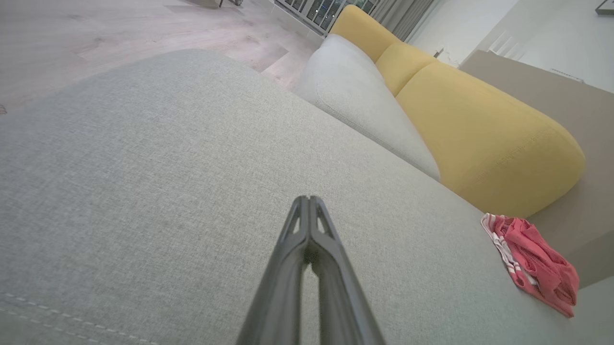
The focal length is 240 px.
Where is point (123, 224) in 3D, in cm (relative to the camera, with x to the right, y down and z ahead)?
(-12.5, 2.9, 15.6)

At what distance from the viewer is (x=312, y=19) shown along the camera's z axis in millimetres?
3532

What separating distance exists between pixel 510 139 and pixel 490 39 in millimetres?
1449

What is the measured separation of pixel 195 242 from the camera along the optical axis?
17.2cm

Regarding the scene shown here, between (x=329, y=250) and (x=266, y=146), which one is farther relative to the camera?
(x=266, y=146)

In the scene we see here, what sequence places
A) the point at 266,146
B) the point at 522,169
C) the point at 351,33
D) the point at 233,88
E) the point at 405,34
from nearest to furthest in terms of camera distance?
the point at 266,146
the point at 233,88
the point at 522,169
the point at 351,33
the point at 405,34

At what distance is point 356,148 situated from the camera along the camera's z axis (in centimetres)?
42.1

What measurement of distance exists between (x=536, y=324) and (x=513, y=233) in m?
0.158

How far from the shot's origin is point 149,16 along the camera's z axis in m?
1.227

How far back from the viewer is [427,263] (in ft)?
0.961

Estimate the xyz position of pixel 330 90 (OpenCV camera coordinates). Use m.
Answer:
(0.073, -0.289, 0.733)

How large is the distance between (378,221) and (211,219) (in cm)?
20.0

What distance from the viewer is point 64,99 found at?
0.664 feet

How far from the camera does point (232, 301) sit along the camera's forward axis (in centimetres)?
16.4

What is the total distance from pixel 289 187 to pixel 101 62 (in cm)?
97.6

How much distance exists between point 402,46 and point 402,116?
5.259ft

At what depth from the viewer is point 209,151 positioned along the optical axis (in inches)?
9.13

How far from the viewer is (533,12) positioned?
1.469 meters

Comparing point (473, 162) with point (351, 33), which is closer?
point (473, 162)

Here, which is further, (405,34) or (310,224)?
(405,34)

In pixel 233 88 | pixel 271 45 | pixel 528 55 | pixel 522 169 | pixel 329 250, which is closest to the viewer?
pixel 329 250

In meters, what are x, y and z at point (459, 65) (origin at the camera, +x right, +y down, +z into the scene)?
(1.175, -0.899, 1.759)

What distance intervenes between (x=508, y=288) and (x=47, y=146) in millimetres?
594
